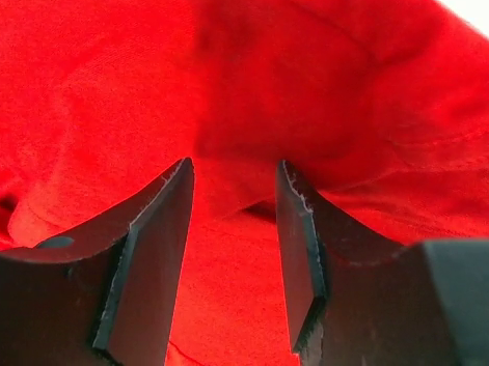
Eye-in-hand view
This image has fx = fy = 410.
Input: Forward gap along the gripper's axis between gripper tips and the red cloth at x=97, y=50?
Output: roughly 2.4 cm
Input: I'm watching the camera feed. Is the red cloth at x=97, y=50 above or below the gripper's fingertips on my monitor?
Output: above
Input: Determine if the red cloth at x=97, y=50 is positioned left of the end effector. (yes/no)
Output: yes
